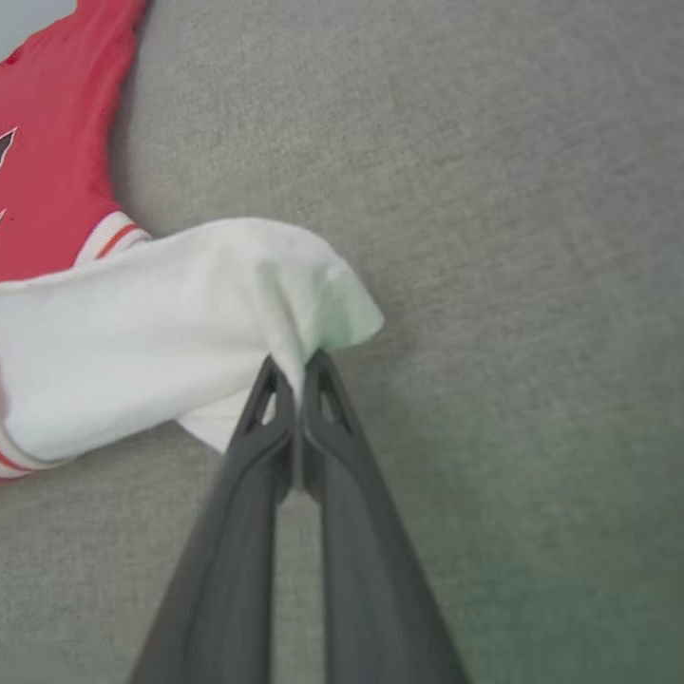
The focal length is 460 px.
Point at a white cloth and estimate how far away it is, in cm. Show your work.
Position in the image: (122, 343)
Edge pixels: (144, 243), (193, 433)
Span in pixels = √((193 - 144)² + (433 - 243)²) = 196 px
Actual span ≈ 5.3 cm
Distance from the camera = focal length · actual span / span in pixels = 460 · 5.3 / 196 = 12.4 cm
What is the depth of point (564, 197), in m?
0.115
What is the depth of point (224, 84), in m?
0.183
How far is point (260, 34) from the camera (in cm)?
18.8
